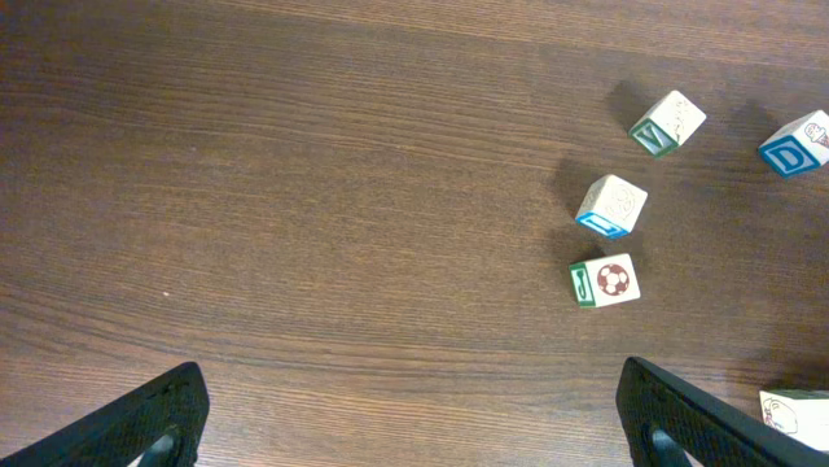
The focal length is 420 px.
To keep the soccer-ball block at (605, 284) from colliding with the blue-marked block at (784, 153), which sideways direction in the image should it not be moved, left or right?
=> Right
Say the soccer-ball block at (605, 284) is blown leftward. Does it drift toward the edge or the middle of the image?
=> The middle
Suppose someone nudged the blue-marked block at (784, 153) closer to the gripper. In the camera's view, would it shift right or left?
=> Left
